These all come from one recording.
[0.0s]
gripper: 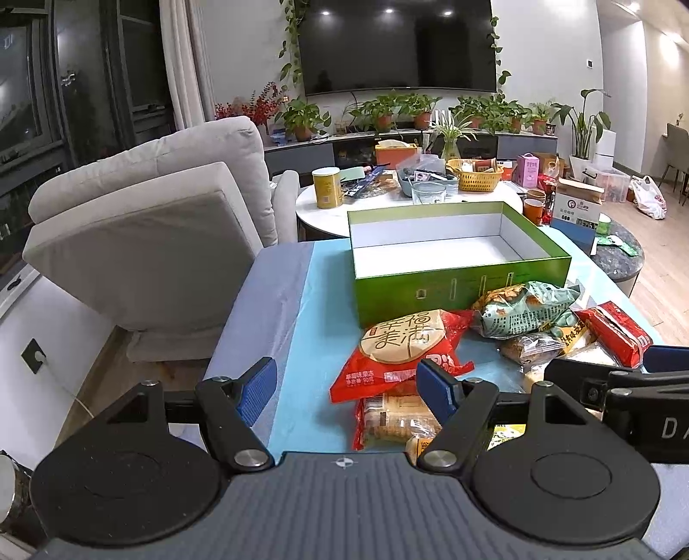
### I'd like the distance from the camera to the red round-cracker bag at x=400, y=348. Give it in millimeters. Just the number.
262

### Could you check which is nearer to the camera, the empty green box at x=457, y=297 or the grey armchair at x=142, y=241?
empty green box

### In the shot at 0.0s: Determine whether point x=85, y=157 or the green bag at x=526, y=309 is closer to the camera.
green bag at x=526, y=309

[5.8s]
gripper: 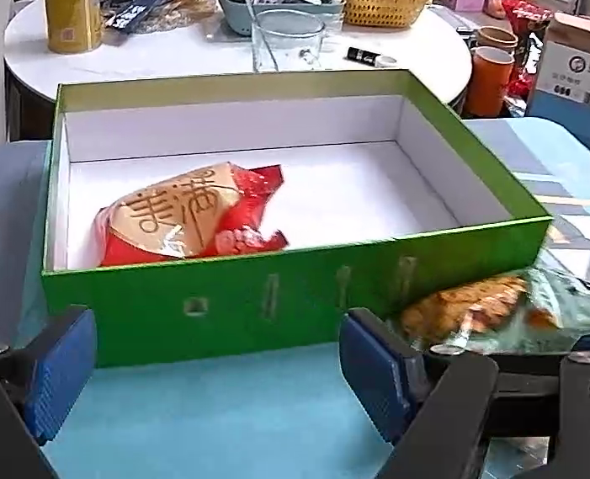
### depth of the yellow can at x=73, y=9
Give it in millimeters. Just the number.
794

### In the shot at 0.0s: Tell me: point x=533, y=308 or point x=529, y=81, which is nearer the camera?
point x=533, y=308

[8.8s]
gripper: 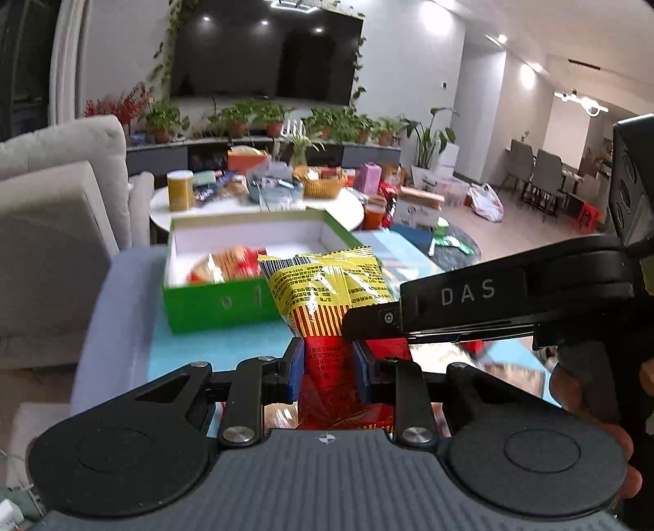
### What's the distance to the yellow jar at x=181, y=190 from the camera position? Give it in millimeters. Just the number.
829

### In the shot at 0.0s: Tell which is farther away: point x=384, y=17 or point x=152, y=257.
point x=384, y=17

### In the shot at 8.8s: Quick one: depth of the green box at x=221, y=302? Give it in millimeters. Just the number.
328

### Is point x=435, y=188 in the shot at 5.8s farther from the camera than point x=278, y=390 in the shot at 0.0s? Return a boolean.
True

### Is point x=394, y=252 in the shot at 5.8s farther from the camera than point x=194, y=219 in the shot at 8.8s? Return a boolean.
False

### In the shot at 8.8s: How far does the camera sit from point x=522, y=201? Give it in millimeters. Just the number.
3753

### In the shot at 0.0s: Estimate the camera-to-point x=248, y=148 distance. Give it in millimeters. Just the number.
535

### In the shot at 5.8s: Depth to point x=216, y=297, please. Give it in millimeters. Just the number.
297

